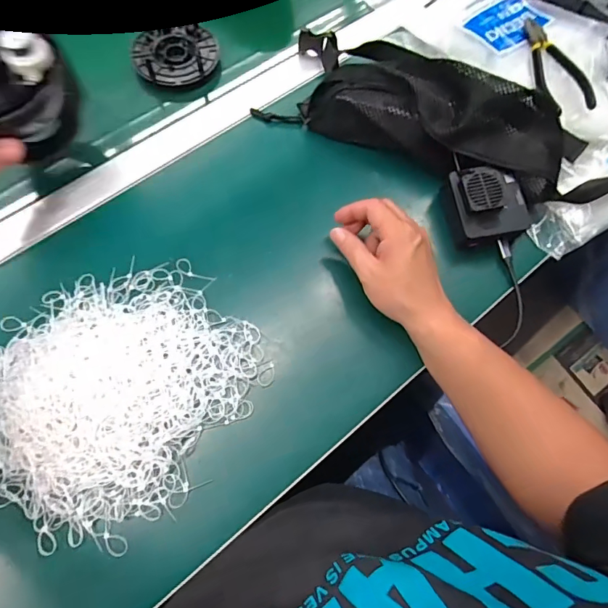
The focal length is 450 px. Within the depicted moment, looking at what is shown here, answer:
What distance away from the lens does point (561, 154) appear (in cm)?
48.1

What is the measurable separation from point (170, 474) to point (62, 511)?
0.09 meters

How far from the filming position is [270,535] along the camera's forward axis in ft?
1.11

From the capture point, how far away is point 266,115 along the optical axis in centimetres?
53.2

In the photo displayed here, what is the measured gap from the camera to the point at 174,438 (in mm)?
392

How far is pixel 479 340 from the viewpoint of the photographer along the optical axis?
0.39 metres

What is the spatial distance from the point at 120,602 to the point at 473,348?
35.4cm

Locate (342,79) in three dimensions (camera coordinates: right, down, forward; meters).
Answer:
(0.042, -0.246, 0.489)

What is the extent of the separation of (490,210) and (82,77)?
47.8 cm

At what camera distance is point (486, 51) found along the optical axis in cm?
52.7

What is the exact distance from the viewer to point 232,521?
386 millimetres

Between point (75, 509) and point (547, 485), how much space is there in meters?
0.39

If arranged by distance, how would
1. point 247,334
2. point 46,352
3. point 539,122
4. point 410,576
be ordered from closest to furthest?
point 410,576 → point 46,352 → point 247,334 → point 539,122

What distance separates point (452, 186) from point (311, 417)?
280 mm

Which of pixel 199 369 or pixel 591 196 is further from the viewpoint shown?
pixel 591 196

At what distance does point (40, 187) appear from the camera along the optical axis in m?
0.51

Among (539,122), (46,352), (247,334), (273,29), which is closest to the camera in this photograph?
(46,352)

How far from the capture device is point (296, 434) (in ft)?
1.35

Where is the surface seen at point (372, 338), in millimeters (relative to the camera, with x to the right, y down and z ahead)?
(67, 34, 438)

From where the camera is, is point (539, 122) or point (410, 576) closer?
point (410, 576)

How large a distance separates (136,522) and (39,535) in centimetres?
7.6

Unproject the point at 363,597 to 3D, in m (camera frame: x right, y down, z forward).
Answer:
(0.035, 0.170, 0.259)

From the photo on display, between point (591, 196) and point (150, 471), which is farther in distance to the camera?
point (591, 196)
